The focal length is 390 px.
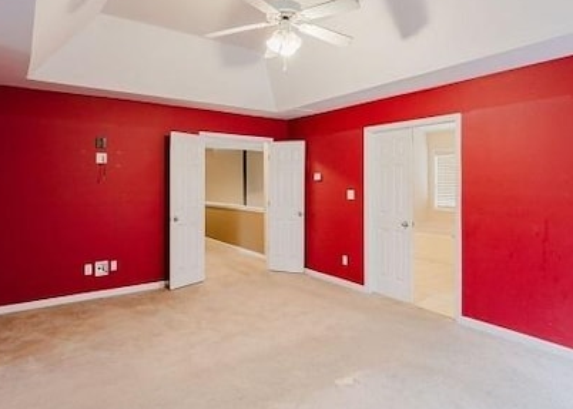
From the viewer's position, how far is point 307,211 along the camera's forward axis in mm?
6177

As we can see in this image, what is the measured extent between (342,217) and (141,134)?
294 cm

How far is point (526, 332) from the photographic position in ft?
12.0

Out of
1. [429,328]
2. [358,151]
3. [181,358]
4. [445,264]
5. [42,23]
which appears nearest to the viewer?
[42,23]

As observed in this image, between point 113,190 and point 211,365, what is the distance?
9.20 ft

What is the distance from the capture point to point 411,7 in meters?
3.39

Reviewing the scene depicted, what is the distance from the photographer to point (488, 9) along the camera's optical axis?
3.01m

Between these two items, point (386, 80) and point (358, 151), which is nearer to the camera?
point (386, 80)

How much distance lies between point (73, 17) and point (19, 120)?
1757mm

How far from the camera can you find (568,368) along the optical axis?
3187mm

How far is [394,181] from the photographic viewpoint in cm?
492

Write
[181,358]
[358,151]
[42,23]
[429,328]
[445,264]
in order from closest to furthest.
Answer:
[42,23] → [181,358] → [429,328] → [358,151] → [445,264]

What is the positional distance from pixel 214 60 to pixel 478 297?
396 centimetres

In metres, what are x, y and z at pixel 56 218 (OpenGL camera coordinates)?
(-2.70, -0.16, -4.56)

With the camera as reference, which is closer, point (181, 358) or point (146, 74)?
point (181, 358)

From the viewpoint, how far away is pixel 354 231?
5.42 m

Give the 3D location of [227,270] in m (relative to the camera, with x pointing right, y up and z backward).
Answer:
(-0.97, -1.04, -6.40)

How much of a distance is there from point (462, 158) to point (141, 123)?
3887 mm

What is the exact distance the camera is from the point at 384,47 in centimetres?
388

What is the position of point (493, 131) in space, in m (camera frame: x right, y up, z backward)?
(2.00, 0.71, -3.84)

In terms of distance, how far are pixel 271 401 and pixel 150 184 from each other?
346 centimetres

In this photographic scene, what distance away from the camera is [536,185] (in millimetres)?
3565
